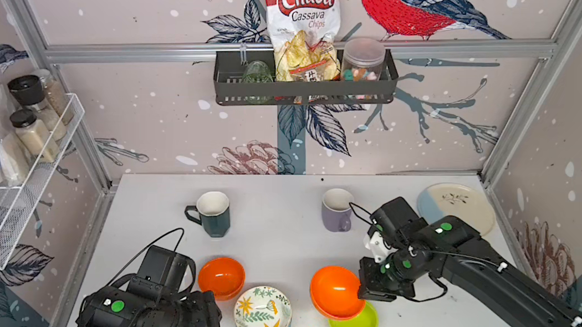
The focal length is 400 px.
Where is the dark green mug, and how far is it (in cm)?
(212, 209), 106.7 cm
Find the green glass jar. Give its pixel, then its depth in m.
(256, 72), 0.946 m
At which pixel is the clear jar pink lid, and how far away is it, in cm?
(364, 58), 82.9 cm
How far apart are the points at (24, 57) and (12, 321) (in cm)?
58.9
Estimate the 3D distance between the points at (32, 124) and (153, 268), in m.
0.43
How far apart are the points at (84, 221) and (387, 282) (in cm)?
90.7
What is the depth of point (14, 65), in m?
0.88
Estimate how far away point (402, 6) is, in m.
0.91
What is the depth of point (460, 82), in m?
1.06
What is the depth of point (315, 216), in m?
1.16
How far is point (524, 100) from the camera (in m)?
1.05
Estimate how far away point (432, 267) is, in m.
0.58
